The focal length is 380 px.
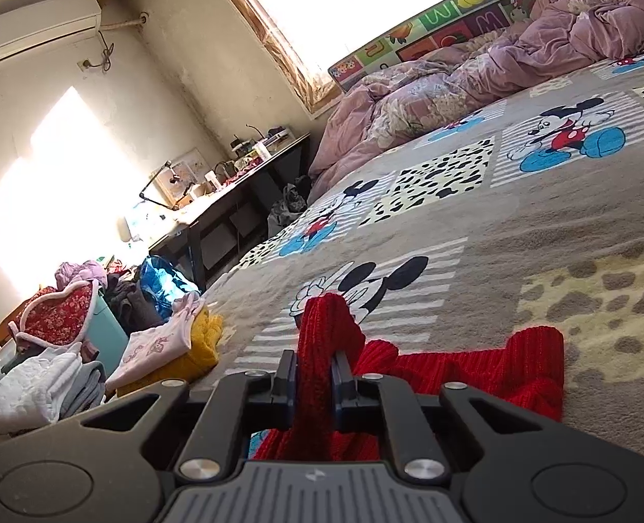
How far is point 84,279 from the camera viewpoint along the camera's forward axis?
1.207 meters

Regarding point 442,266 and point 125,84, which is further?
point 125,84

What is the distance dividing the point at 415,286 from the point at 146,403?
0.371 metres

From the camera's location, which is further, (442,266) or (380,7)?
(380,7)

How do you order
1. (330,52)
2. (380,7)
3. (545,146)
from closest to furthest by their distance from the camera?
(545,146)
(380,7)
(330,52)

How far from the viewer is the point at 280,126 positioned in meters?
2.042

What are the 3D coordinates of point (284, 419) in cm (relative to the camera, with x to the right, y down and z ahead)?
(-1.0, 4.1, 9.2)

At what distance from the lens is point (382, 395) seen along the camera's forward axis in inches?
3.38

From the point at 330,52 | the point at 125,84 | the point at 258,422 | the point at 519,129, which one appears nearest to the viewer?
the point at 258,422

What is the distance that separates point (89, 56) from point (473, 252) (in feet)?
8.080

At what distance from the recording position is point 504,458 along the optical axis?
2.24 inches

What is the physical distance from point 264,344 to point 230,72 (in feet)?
6.442

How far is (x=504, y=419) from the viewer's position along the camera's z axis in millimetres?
73

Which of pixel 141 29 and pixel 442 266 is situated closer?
pixel 442 266

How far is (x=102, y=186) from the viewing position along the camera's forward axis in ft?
5.804

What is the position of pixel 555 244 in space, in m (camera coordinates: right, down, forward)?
(0.228, -0.018, 0.324)

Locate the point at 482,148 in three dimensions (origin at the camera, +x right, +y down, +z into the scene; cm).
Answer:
(33.8, -23.8, 73.4)

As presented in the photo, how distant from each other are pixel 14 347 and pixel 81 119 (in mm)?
1277

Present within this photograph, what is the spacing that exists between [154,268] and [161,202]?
26.66 inches

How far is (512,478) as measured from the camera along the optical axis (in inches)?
2.02

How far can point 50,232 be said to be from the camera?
151.9 centimetres

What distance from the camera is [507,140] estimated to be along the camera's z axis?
68.3 cm

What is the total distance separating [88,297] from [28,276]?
61.9cm
